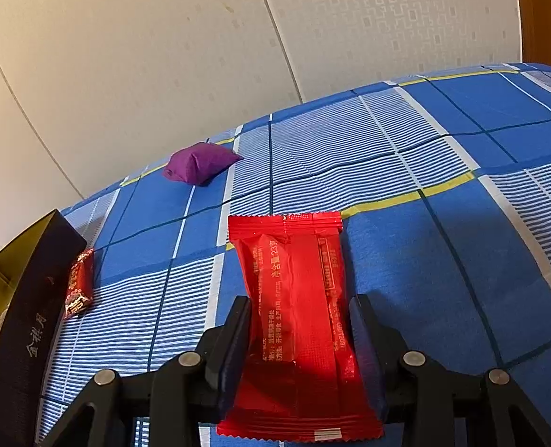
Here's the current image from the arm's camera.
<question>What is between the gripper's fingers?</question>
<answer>A shiny red packet</answer>
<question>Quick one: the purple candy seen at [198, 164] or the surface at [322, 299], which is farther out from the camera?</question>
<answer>the purple candy seen at [198, 164]</answer>
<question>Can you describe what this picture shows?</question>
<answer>A gripper reaches around a shiny red packet on a blue plaid cloth, with a purple wrapped item, a smaller red packet and a dark open box nearby.</answer>
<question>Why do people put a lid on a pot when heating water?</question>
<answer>A lid keeps heat and steam in, so the water boils sooner.</answer>
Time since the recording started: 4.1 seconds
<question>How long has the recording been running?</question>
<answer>4.1 seconds</answer>
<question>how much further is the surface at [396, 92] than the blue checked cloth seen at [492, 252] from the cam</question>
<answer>5 inches</answer>
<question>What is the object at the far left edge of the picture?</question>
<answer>It is part of a dark open box with a yellowish inside.</answer>
